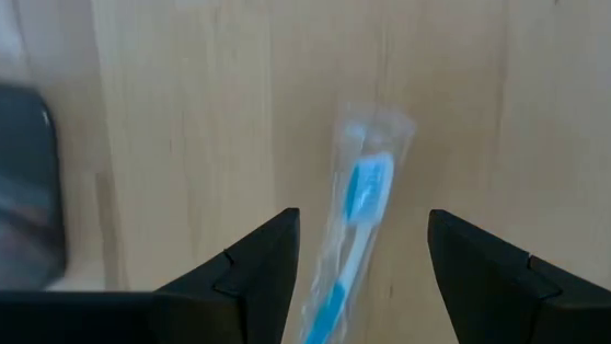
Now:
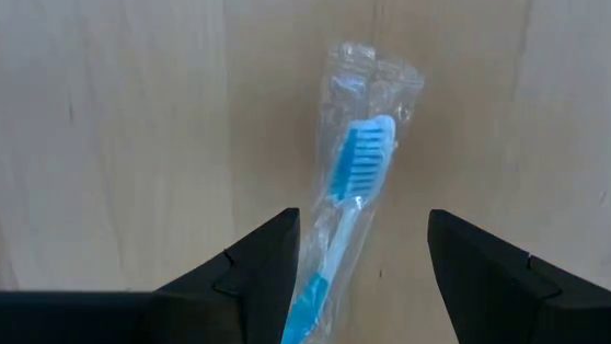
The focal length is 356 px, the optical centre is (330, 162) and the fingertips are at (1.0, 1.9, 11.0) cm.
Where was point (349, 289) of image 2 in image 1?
[361, 295]
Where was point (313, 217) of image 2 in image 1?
[331, 233]
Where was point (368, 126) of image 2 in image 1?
[371, 162]
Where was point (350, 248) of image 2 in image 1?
[362, 260]
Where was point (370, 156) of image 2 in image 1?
[373, 185]
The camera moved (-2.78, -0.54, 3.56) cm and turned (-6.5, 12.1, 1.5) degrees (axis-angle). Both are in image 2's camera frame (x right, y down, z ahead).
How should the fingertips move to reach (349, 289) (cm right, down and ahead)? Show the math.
Match in image 1: (361, 295)
Lens distortion: small
Corrected for the turn = (361, 295) rotated by (6.5, -12.1, -1.5) degrees = (289, 251)
Disparity in x = 289 - 349 = -60 px
Pixels from centre = 289 - 330 = -41 px
Depth = (focal length · move right - pixels from centre · move ahead) / disparity = (356 · (-2.78) - (-41) · 3.56) / (-60) = (-989.68 - (-145.96)) / (-60) = -843.72 / (-60) = 14.1 cm
Right of the camera = (x - centre x) · depth / focal length = (349 - 330) · 14.1 / 356 = 0.8 cm
Down from the camera = (y - centre y) · depth / focal length = (289 - 162) · 14.1 / 356 = 5.0 cm
From the fingertips = (right, down, depth) - fingertips = (0.8, 5.0, 14.1) - (1.0, 1.9, 11.0) = (-0.2, 3.1, 3.1) cm
Is that point where the fingertips would close? no
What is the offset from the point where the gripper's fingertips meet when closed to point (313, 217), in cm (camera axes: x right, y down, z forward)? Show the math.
Match in image 1: (331, 233)
Lens distortion: small
Corrected for the turn = (331, 233) rotated by (6.5, -12.1, -1.5) degrees = (257, 194)
Disparity in x = 257 - 313 = -56 px
Pixels from centre = 257 - 330 = -73 px
Depth = (focal length · move right - pixels from centre · move ahead) / disparity = (356 · (-2.78) - (-73) · 3.56) / (-56) = (-989.68 - (-259.88)) / (-56) = -729.8 / (-56) = 13.0 cm
Right of the camera = (x - centre x) · depth / focal length = (313 - 330) · 13.0 / 356 = -0.6 cm
Down from the camera = (y - centre y) · depth / focal length = (217 - 162) · 13.0 / 356 = 2.0 cm
From the fingertips = (right, down, depth) - fingertips = (-0.6, 2.0, 13.0) - (1.0, 1.9, 11.0) = (-1.6, 0.1, 2.0) cm
Is that point where the fingertips would close? no
